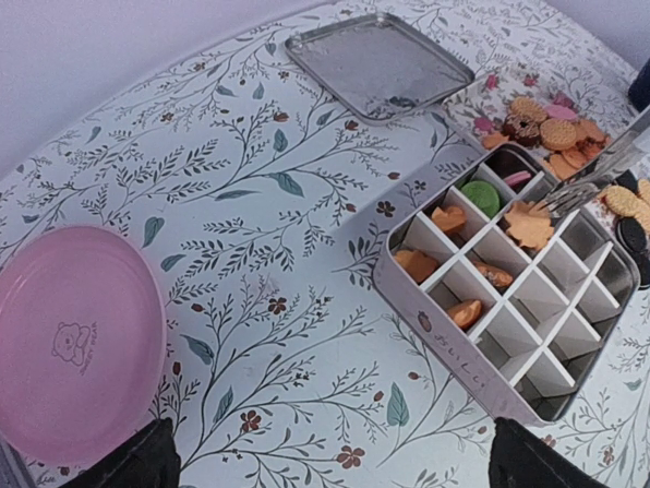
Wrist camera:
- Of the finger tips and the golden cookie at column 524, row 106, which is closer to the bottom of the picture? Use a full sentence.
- The finger tips are closer to the bottom edge than the golden cookie at column 524, row 106.
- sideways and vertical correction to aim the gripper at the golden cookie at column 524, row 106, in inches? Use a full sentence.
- Centering the claw on the golden cookie at column 524, row 106 means moving it 9.3 inches right and 3.4 inches up.
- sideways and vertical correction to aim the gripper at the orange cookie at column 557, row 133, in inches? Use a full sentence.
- Centering the claw on the orange cookie at column 557, row 133 means moving it 10.4 inches right and 2.4 inches up.
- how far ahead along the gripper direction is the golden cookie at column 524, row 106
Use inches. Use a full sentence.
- Projected onto the approach axis, the distance from the fingertips to the golden cookie at column 524, row 106 comes to 14.7 inches.
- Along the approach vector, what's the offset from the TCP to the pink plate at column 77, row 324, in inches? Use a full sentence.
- Looking down the gripper's axis, the fingertips are behind the pink plate by 5.7 inches.
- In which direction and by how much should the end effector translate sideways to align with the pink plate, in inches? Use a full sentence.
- The lateral offset of the pink plate from the gripper fingertips is 8.4 inches left.
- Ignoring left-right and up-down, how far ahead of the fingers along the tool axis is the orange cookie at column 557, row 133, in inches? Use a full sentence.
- In the pointing direction, the distance still to close between the jaws and the orange cookie at column 557, row 133 is 13.1 inches.
